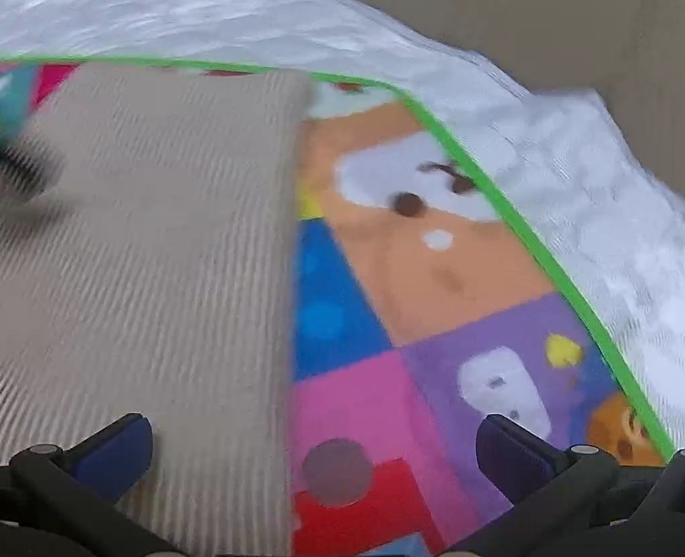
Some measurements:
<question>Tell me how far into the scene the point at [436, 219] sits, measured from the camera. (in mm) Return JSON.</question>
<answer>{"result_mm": 287}</answer>
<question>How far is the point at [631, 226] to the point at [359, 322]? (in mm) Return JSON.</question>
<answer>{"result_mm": 222}</answer>
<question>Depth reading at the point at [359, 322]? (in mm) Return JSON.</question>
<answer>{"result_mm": 236}</answer>
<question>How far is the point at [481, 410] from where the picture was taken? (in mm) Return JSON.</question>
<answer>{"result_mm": 207}</answer>
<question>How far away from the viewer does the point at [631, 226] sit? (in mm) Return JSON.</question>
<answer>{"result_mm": 315}</answer>
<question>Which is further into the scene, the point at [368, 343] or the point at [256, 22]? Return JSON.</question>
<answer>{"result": "point at [256, 22]"}</answer>
